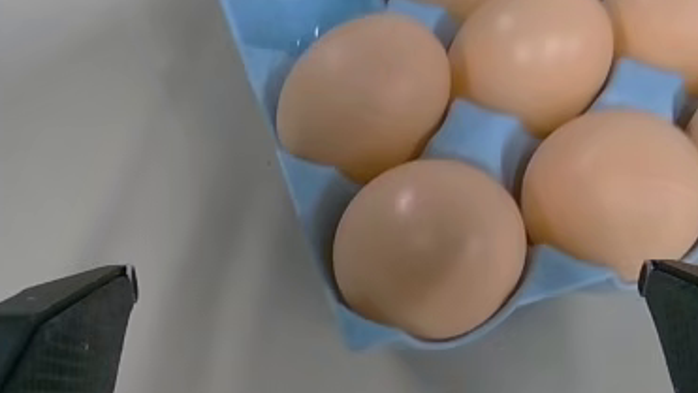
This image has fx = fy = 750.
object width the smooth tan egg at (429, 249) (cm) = 3
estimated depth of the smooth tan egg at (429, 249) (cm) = 11
